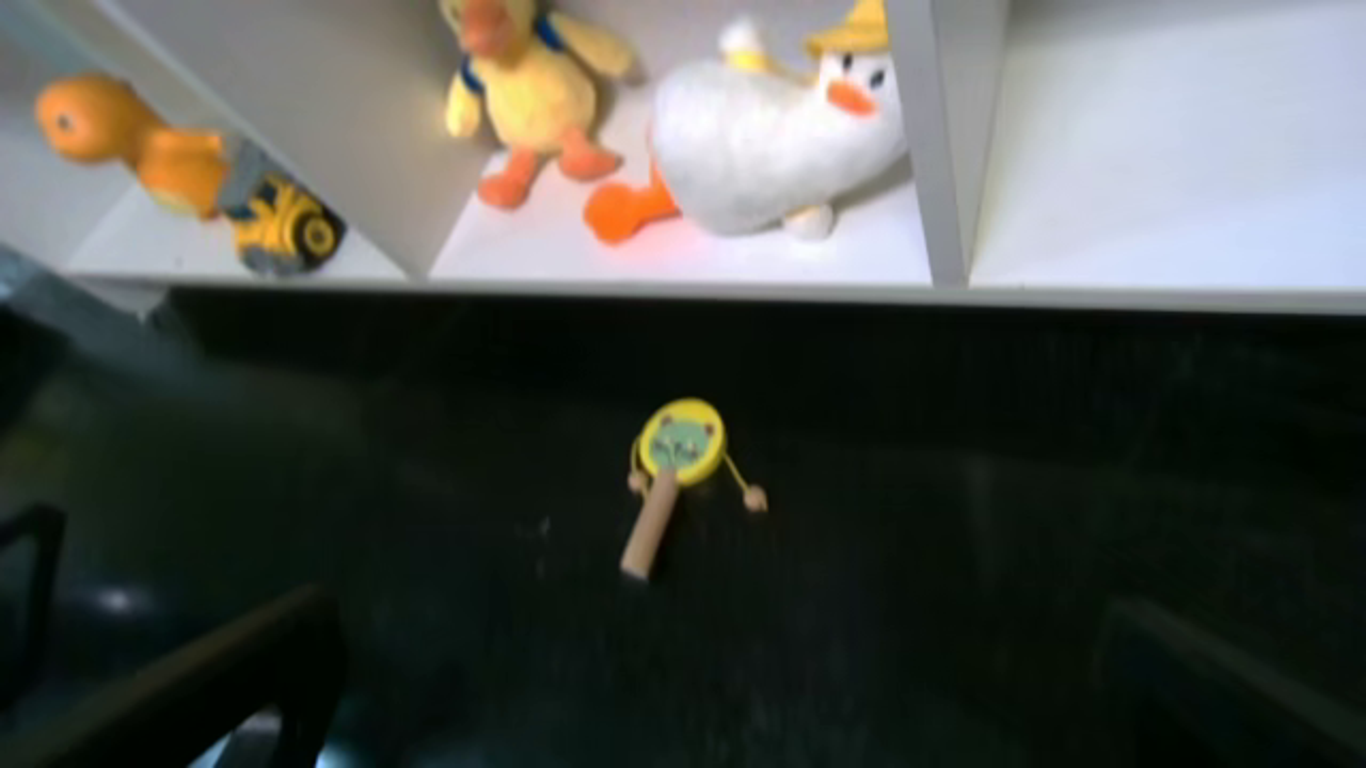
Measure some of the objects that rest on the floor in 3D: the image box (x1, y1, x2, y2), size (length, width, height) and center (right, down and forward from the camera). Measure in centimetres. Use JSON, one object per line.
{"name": "yellow rattle drum", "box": [621, 399, 768, 580], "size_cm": [8.9, 7.3, 1.6], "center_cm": [-0.8, 5.4, 38.3]}

